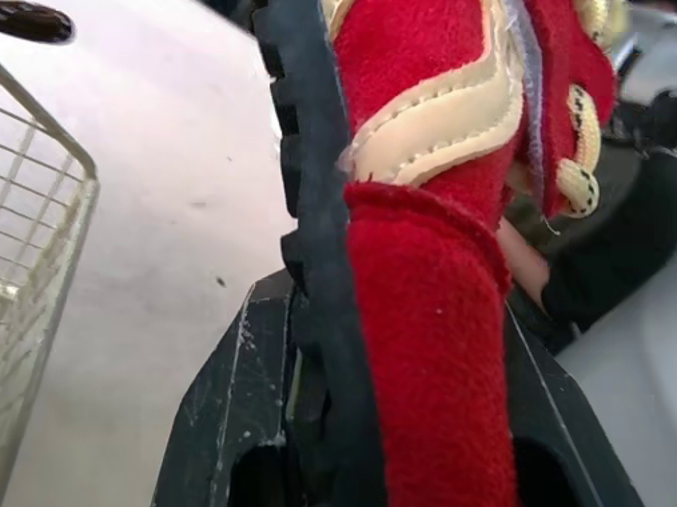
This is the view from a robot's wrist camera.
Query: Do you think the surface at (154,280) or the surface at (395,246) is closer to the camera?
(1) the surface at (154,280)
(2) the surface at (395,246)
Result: 2
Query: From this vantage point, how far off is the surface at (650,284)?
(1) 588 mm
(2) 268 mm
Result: 2
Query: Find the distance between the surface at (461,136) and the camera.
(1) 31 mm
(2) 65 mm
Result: 2
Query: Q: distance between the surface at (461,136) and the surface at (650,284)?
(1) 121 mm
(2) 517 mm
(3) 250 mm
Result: 3
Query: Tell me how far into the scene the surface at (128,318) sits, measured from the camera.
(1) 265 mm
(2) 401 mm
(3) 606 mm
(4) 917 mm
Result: 1
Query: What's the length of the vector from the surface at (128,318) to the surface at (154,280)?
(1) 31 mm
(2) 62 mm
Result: 1
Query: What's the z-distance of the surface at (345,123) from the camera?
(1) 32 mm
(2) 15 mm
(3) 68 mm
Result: 3
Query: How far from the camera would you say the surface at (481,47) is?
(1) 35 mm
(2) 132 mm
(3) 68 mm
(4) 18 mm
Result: 3
